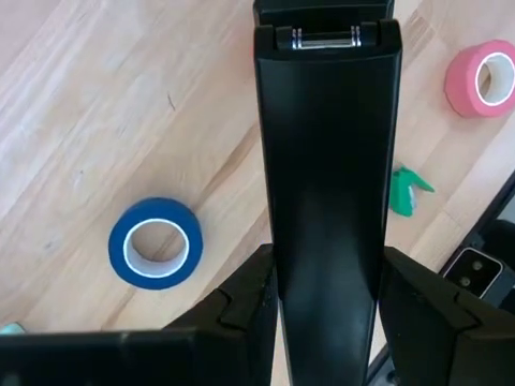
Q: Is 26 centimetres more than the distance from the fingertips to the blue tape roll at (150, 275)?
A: Yep.
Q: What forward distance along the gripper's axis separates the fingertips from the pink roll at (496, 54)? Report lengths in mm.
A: 208
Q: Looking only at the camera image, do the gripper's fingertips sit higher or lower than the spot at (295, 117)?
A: Lower.
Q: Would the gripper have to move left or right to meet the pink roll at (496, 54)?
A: right
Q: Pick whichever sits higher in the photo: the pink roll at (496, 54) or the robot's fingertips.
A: The pink roll at (496, 54).
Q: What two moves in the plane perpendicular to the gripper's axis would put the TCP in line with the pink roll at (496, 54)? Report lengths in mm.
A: right: 156 / up: 69
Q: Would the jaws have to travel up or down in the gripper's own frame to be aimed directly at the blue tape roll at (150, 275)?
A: down
